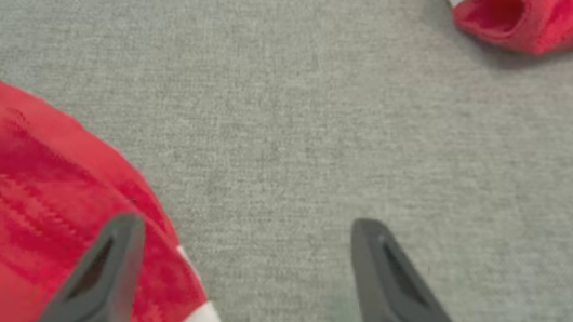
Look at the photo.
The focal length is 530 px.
- nearer the camera? the surface at (2, 148) or the surface at (147, 122)
(A) the surface at (2, 148)
(B) the surface at (147, 122)
- (A) the surface at (2, 148)
- From the camera, how far is the surface at (284, 161)?
(A) 0.59 metres
(B) 1.19 metres
(C) 0.15 metres
(D) 0.29 metres
- (C) 0.15 metres
- Let me know whether the surface at (445, 45) is farther from the camera than 0.1 metres.
(A) No
(B) Yes
- (B) Yes
- Compare the depth of the surface at (267, 228) and the surface at (171, 113). Which is farther?
(A) the surface at (171, 113)
(B) the surface at (267, 228)
- (A) the surface at (171, 113)
